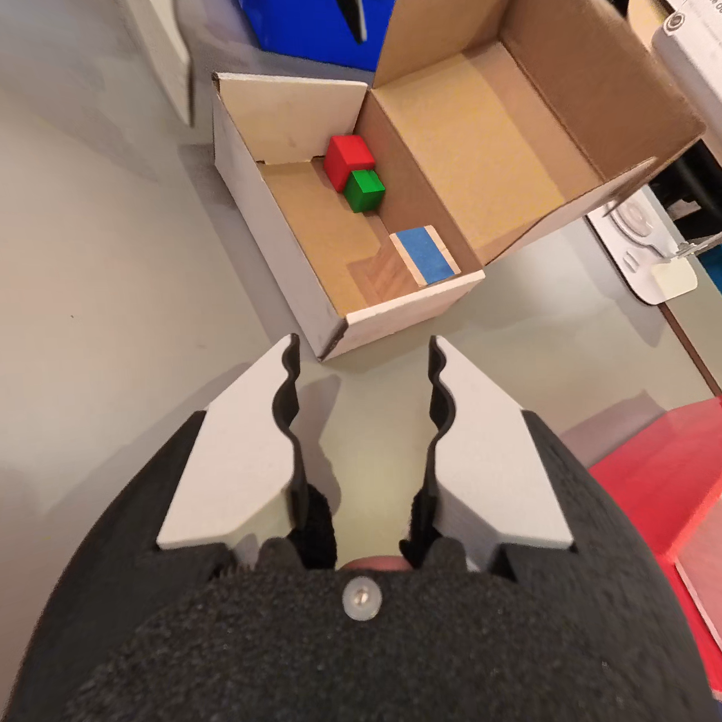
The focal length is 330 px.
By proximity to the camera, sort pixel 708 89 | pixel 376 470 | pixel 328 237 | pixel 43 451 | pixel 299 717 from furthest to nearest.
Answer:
pixel 708 89 > pixel 328 237 > pixel 376 470 > pixel 43 451 > pixel 299 717

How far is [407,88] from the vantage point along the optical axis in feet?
0.74

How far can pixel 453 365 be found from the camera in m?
0.11

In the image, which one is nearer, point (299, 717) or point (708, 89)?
point (299, 717)

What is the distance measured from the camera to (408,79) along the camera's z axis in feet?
0.75

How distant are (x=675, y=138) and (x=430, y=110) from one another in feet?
0.46

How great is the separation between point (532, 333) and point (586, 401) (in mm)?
74

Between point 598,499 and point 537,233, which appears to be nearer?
point 598,499

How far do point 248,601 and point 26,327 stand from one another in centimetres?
18.1

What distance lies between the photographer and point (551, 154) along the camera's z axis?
0.22 meters

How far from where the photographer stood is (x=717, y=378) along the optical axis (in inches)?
14.42

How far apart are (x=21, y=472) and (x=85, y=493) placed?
25 mm

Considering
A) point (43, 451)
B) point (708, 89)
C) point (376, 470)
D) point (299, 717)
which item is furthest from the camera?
point (708, 89)

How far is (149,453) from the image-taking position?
154mm

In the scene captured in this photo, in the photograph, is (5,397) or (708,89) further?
(708,89)

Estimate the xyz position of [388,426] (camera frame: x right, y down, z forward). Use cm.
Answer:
(1.8, 4.1, 20.2)

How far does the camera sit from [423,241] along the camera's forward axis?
0.693 ft

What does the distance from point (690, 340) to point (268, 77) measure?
0.49 m

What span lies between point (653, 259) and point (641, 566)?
0.50 metres

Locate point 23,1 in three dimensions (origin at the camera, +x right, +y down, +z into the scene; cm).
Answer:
(-20.9, -22.2, 21.6)

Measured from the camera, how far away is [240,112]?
198 millimetres

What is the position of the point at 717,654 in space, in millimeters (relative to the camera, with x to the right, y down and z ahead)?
(256, 211, 223)

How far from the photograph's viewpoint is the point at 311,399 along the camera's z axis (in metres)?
0.19
